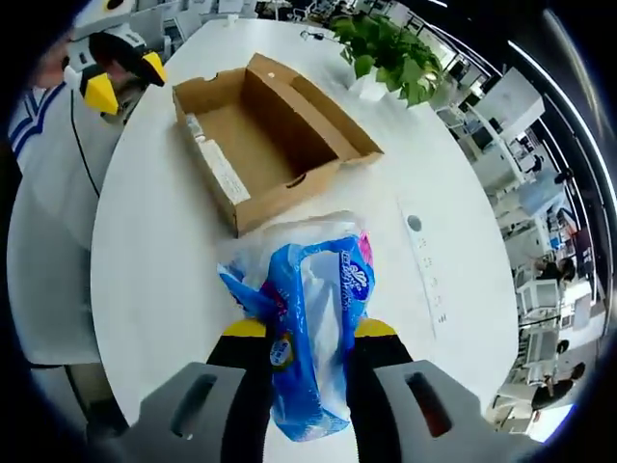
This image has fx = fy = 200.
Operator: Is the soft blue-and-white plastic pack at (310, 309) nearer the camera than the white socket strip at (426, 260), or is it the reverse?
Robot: The soft blue-and-white plastic pack is nearer.
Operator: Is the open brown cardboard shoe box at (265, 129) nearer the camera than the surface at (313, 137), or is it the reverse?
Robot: The surface at (313, 137) is nearer.
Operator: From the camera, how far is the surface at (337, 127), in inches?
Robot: Somewhere near 15.3 in.
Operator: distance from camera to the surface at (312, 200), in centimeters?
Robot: About 32.6 cm from the camera.
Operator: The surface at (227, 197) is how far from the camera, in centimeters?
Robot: Depth: 20.3 cm.
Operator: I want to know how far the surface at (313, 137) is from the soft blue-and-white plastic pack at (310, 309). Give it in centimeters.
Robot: Best guess: 25.4 cm.
